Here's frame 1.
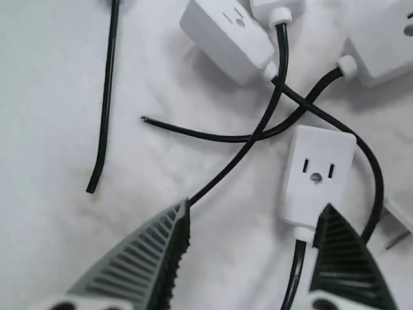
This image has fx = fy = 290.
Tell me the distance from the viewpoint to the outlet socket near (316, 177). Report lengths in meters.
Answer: 0.146 m.
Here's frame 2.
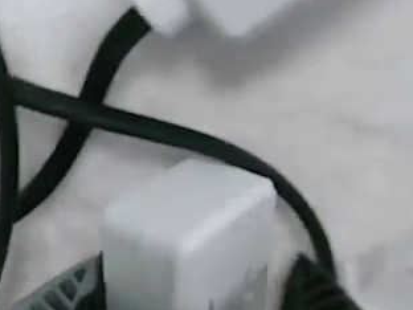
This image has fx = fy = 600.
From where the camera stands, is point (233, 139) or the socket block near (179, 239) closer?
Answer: The socket block near (179, 239).
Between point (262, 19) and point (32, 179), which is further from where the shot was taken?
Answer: Point (32, 179).
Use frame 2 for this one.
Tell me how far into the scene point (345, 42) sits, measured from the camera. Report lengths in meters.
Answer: 0.120 m.
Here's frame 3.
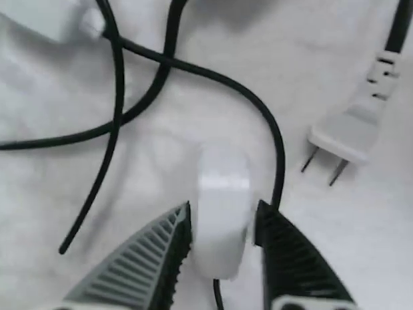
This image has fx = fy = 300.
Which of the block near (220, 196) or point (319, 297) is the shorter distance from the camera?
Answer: Point (319, 297).
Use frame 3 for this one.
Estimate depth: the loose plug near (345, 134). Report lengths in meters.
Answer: 0.113 m.
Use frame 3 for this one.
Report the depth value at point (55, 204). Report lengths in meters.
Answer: 0.153 m.
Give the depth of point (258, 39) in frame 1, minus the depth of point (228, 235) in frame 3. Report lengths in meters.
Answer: 0.040 m.
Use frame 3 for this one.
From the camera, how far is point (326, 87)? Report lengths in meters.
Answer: 0.120 m.
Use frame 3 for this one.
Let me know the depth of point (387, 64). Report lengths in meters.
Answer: 0.103 m.
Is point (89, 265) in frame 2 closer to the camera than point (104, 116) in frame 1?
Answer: Yes.
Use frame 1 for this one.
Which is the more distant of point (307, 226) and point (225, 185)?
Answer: Point (225, 185).
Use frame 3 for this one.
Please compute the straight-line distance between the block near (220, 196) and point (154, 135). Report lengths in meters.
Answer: 0.049 m.
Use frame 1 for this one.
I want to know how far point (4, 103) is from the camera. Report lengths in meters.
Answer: 0.223 m.
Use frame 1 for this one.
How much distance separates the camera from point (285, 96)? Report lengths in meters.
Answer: 0.166 m.
